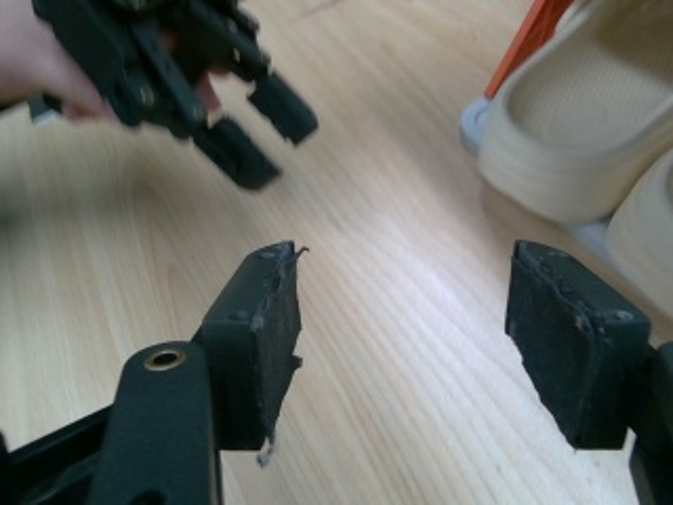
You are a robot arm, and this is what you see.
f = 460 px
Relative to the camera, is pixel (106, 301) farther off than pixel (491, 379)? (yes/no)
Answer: yes
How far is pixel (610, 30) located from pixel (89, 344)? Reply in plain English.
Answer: Straight line: 34.2cm.
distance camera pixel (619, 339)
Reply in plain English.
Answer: Approximately 6.6cm.
